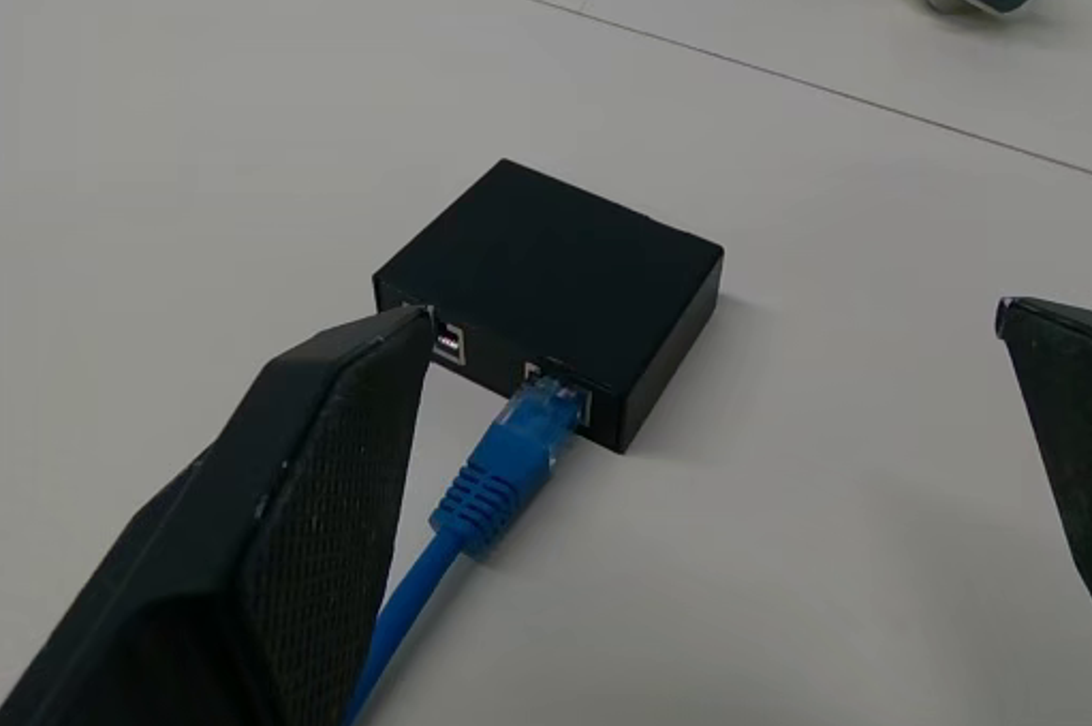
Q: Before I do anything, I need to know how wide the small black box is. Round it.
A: 2in.
